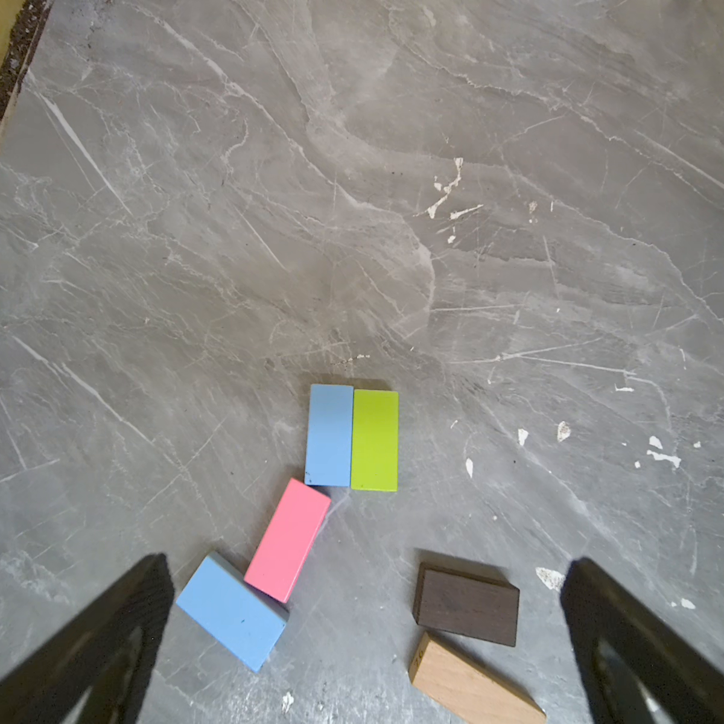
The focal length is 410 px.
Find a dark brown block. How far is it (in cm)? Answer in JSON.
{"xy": [466, 605], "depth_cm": 24.1}
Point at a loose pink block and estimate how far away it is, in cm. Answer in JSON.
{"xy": [287, 539], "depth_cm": 24.5}
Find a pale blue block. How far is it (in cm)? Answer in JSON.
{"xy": [327, 436], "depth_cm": 26.2}
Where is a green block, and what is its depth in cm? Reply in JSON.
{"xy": [374, 439], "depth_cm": 26.3}
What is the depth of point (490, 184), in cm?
33.6
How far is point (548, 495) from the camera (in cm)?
27.4
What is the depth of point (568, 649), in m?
0.25
